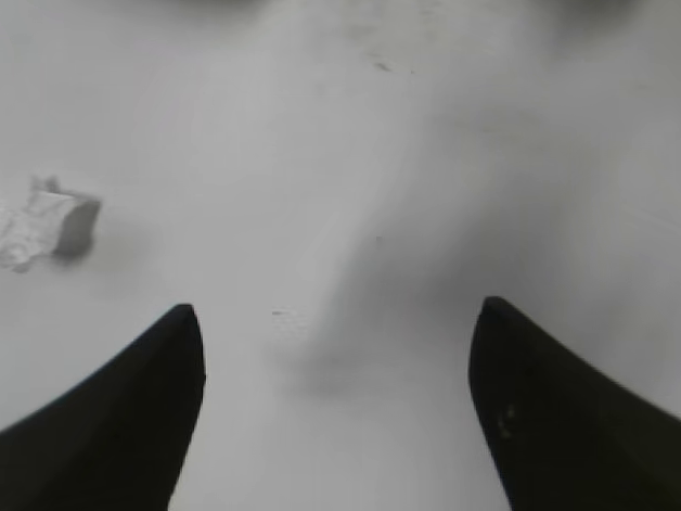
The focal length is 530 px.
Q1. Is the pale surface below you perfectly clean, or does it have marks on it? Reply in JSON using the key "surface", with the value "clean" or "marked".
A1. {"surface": "marked"}

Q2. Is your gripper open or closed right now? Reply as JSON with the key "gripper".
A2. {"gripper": "open"}

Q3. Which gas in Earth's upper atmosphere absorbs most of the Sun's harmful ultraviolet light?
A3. Ozone

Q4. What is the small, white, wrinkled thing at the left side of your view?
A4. It looks like a crumpled piece of white paper.

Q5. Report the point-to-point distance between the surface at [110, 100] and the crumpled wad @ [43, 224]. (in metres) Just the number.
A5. 0.066

